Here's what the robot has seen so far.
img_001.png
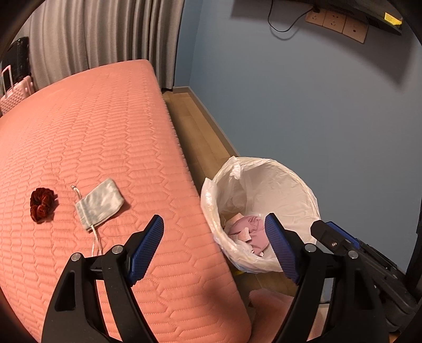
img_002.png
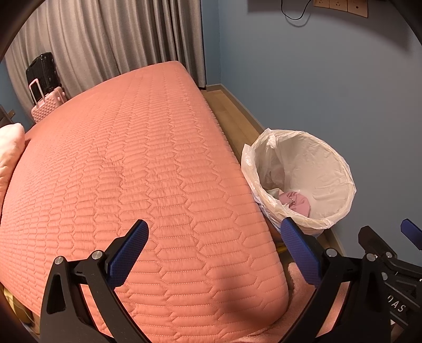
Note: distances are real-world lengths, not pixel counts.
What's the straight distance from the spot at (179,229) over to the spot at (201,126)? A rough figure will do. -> 0.27 metres.
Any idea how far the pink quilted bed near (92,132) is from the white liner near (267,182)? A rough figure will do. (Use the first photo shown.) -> 0.50 metres.
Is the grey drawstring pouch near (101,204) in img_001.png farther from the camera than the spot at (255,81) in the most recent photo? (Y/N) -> N.
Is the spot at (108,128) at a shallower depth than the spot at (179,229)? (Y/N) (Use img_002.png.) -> N.
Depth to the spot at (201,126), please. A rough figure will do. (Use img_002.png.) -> 0.41 metres.
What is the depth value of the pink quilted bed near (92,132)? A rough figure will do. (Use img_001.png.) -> 0.35 metres.
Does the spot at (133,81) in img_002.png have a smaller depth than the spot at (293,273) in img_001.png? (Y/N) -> N.
